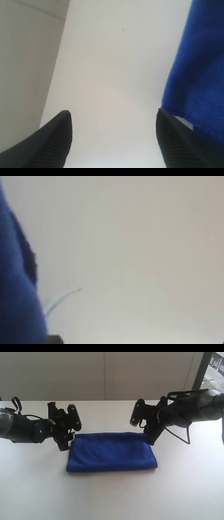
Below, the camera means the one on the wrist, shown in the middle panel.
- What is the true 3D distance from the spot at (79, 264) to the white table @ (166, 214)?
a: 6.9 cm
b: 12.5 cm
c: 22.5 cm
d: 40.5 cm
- a
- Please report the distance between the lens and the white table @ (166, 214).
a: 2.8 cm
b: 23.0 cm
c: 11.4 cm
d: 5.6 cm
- b
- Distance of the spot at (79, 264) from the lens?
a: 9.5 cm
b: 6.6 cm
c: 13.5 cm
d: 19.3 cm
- d
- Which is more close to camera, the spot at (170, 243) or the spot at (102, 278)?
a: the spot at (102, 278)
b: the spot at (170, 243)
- a
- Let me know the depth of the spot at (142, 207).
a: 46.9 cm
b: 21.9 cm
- b
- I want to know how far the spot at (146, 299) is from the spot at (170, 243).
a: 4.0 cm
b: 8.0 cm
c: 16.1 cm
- a
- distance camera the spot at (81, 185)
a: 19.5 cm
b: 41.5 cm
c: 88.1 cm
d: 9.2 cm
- a
